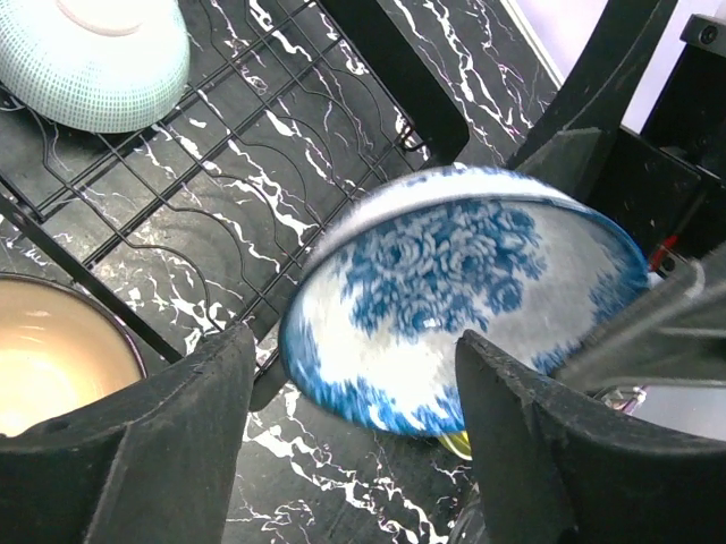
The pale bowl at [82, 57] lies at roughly 250 millimeters from the camera.
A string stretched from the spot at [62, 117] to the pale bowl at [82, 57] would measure 40 millimeters.
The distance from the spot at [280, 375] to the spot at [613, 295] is 252 millimeters.
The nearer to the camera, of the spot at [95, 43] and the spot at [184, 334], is the spot at [95, 43].
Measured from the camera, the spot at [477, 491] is 436 millimeters away.
